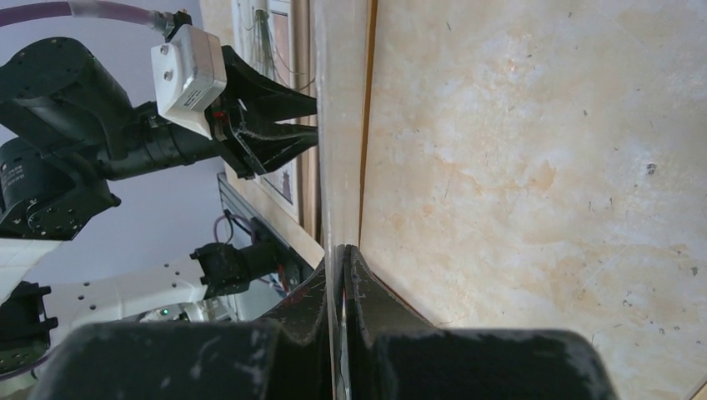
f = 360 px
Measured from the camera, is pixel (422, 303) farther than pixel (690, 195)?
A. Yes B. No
A

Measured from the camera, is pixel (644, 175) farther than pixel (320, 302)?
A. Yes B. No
A

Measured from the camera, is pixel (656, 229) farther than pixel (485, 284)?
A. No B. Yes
A

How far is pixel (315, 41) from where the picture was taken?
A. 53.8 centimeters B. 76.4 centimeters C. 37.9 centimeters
C

